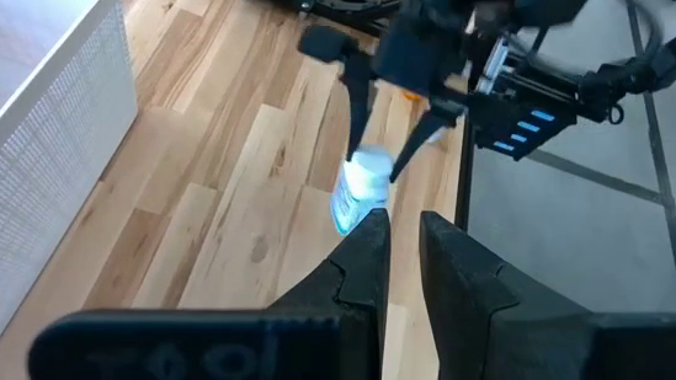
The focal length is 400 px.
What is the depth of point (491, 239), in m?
1.613
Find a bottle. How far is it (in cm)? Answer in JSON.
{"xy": [362, 191], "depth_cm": 35.5}
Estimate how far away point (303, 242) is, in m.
0.508
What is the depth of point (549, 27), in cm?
26.4
